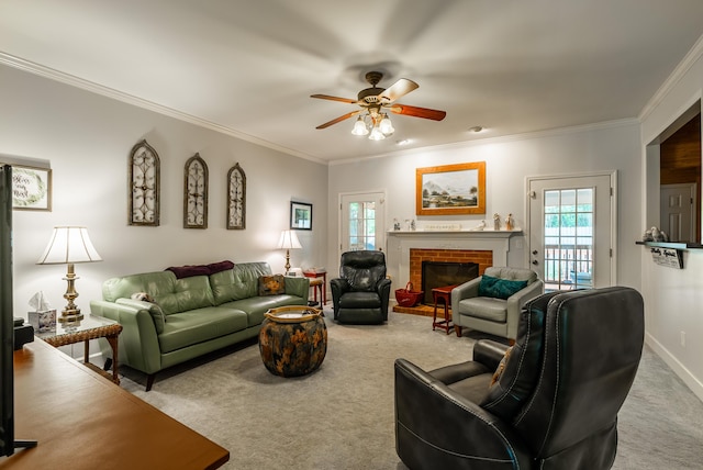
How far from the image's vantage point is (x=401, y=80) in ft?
8.21

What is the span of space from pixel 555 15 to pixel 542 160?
286 centimetres

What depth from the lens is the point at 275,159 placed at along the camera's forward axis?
5.38m

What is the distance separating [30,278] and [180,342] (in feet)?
4.37

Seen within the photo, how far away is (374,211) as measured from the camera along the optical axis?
6109 mm

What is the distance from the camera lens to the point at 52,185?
298 centimetres

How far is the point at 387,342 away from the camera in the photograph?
3.92 meters

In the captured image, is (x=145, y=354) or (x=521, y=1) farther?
(x=145, y=354)

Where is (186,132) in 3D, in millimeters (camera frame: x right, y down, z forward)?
(-1956, -1215, 4098)

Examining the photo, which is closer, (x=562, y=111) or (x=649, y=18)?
(x=649, y=18)

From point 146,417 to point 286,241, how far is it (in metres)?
4.25

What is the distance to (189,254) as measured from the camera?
416cm

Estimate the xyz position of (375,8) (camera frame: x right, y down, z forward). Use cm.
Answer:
(15, -142, 216)

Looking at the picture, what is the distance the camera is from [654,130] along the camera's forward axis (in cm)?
365

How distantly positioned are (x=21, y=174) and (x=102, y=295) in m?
1.22

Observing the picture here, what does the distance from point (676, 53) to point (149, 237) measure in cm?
501

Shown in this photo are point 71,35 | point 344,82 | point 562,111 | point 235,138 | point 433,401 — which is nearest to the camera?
point 433,401

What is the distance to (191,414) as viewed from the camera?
2.36m

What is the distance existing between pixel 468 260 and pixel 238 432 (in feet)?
13.2

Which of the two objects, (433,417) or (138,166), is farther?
(138,166)

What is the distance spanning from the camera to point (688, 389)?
2.72 m

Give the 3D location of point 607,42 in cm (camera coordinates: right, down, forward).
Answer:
(187, -140, 252)

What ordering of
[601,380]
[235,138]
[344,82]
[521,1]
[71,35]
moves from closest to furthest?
1. [601,380]
2. [521,1]
3. [71,35]
4. [344,82]
5. [235,138]
